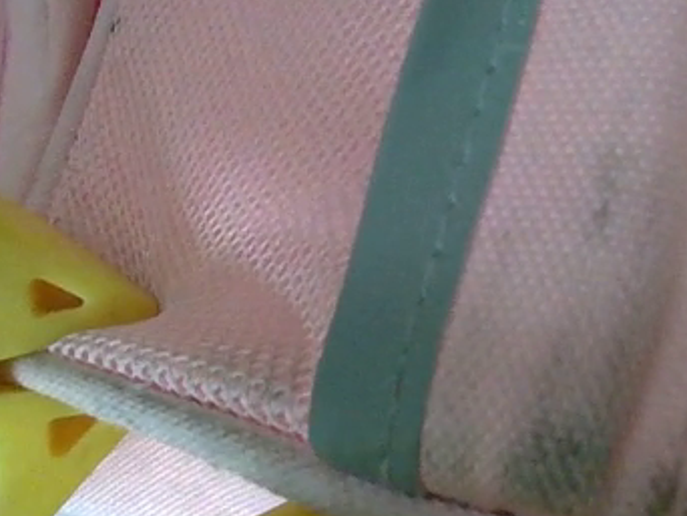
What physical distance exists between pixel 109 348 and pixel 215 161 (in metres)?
0.031

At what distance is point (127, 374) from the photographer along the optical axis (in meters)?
0.092

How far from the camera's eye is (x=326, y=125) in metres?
0.103

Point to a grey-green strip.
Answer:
[456,81]

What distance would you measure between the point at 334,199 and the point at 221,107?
28 mm

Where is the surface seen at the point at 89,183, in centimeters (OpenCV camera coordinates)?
(-3.9, -1.2, 12.6)

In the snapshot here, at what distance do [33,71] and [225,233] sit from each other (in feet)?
0.199

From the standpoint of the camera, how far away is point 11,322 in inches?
3.86

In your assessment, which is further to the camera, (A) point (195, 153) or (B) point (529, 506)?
(A) point (195, 153)

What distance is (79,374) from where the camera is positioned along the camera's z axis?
0.096 m

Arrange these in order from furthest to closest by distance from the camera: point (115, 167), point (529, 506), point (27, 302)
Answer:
1. point (115, 167)
2. point (27, 302)
3. point (529, 506)

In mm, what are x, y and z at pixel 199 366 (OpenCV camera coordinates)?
(-15, 12, 88)

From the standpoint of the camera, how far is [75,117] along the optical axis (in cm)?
13.3

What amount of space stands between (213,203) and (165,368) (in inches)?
1.14

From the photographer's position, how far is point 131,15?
0.440 feet

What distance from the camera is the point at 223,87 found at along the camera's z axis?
117 mm

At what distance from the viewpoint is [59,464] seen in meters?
0.102
